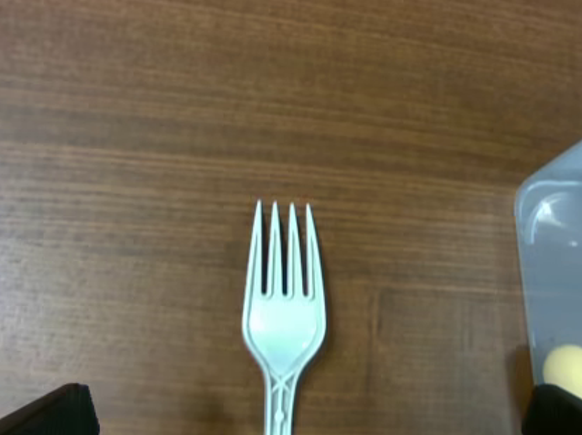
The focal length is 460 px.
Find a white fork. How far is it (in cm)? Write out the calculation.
Location: (283, 319)
Edge pixels: (249, 349), (318, 349)
Span in the image = 318 - 249 = 69 px
Actual span ≈ 2.3 cm
Depth = focal length × actual span / span in the image = 460 × 2.3 / 69 = 15.3 cm
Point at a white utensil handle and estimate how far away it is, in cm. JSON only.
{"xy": [280, 386], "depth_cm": 15.2}
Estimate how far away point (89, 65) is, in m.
0.173
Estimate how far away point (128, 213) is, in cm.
16.1
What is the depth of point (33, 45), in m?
0.171
